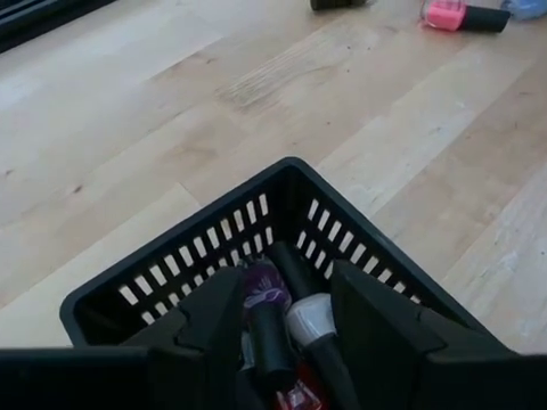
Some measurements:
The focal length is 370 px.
What's the sideways correction so the jaws line up with the black slotted tray at (168,275) (meters)? Answer: Left: 0.044 m
What's the approach distance from the fingertips to the black slotted tray at (168,275) (meters)? Answer: 0.036 m
Homework: in the wrist camera image, how far above or below the gripper axis is the black slotted tray at (168,275) (meters)? Answer: Down: 0.022 m
